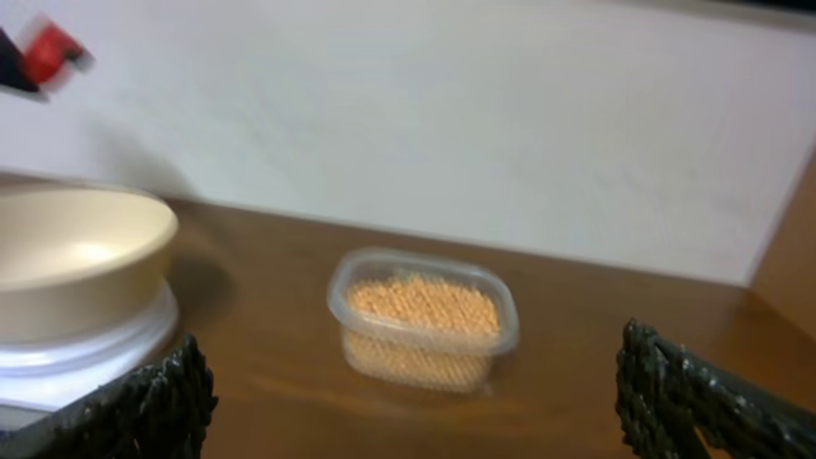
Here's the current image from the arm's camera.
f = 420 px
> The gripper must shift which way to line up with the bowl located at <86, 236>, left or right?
Left.
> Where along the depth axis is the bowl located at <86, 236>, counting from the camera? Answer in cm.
About 37.7cm.
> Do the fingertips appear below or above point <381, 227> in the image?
Below.
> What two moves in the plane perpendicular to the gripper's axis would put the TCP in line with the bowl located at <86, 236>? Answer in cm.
Left by 29.5cm; down by 9.3cm.
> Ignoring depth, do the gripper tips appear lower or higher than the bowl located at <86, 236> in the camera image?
Lower.
